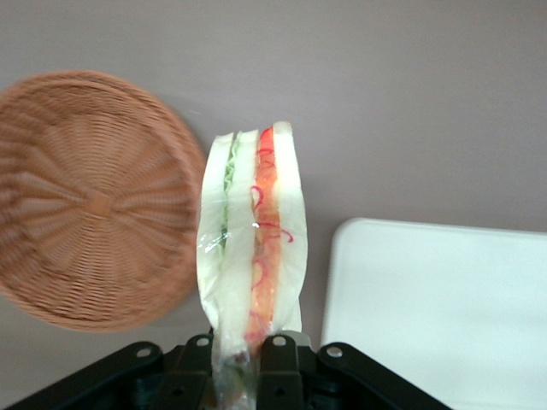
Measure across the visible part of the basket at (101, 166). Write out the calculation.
True size: about 28.8 cm
Edge pixels: (102, 73), (102, 330)
Apparent size = 330 - 73 = 257 px
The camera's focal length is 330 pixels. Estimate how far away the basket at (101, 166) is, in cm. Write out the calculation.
Depth = focal length * true size / apparent size = 330 * 28.8 / 257 = 37.0 cm
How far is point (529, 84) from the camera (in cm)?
39.3
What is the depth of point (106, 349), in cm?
45.0
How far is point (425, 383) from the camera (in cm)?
45.1
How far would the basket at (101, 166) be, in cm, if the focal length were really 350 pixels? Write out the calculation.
Depth = focal length * true size / apparent size = 350 * 28.8 / 257 = 39.2 cm
